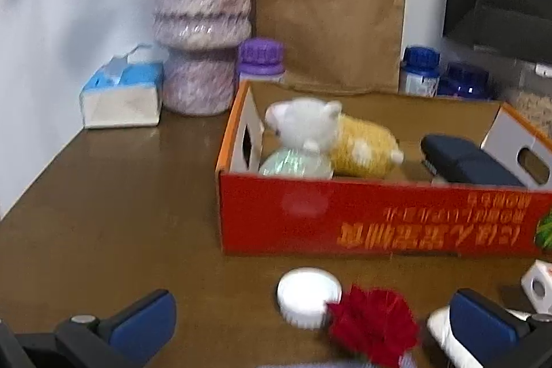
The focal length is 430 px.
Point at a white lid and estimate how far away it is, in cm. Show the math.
Location: (308, 292)
Endpoints: (288, 323), (322, 269)
Apparent span = √((322 − 288)² + (323 − 269)²) = 64 px
True span ≈ 4.2 cm
Depth = focal length × true span ÷ apparent span = 430 × 4.2 ÷ 64 = 28.2 cm
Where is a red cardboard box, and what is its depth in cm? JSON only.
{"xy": [403, 217], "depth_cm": 30.4}
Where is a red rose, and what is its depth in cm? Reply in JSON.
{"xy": [375, 327], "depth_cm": 22.7}
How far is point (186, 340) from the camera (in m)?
0.241
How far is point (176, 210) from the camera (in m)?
0.361
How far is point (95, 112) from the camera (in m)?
0.482
